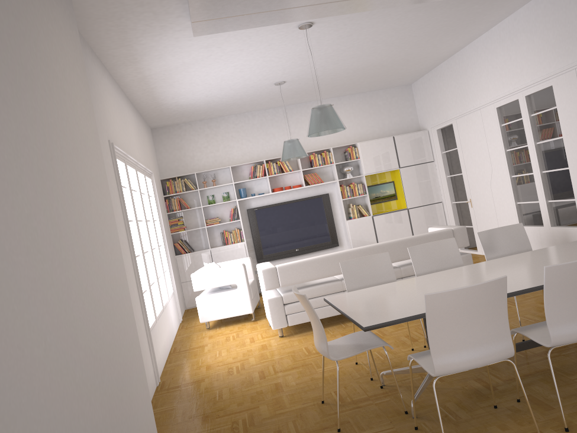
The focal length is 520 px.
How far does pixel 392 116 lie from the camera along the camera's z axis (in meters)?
10.8

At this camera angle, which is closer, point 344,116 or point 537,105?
point 537,105

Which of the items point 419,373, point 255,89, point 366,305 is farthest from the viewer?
point 255,89

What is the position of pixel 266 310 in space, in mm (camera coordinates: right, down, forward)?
(-289, 1210, 6789)

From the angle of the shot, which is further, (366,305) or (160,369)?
(160,369)

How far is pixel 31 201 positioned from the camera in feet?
7.22

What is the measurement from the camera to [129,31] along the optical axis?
16.7ft

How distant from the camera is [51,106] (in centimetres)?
278

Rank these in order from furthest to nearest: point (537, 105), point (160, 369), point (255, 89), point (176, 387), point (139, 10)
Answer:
point (255, 89) → point (537, 105) → point (160, 369) → point (176, 387) → point (139, 10)

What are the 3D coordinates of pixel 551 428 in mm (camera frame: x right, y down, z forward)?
(1487, 1198, 2989)

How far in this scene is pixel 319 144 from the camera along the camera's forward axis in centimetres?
1057

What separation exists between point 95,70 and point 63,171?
9.67 feet

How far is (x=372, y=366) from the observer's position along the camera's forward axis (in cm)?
463

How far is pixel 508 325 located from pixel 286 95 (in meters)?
7.27

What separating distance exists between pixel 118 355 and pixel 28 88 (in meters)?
1.62

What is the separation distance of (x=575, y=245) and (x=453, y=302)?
7.47ft

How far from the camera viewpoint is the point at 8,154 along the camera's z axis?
2.04m

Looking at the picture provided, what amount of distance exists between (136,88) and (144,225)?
1901 millimetres

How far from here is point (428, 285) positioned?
3.99 metres

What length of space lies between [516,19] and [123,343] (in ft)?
21.4

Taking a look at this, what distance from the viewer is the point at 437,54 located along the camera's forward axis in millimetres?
8628

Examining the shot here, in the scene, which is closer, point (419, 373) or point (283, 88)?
point (419, 373)

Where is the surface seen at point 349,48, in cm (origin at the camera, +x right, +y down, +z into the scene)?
(85, -233, 724)
